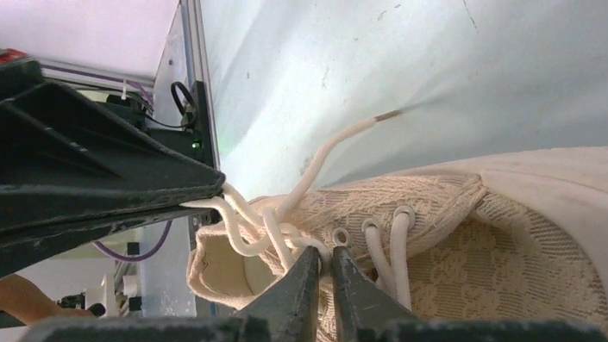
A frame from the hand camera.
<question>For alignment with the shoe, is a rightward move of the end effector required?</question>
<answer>Yes.</answer>
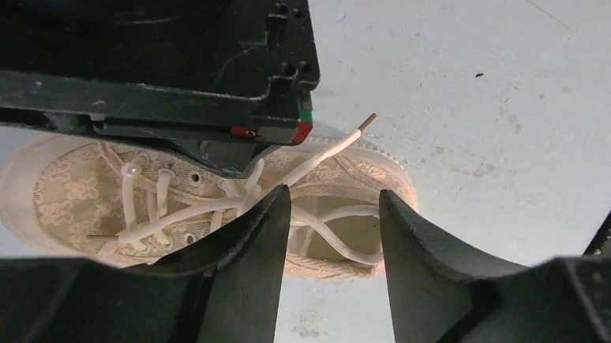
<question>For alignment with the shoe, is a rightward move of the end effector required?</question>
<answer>No.</answer>
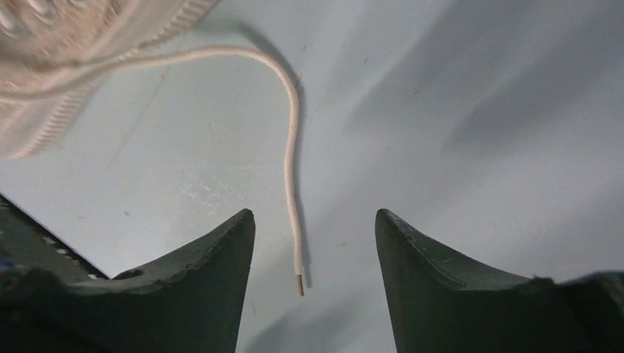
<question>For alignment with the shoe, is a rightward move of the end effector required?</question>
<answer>No.</answer>
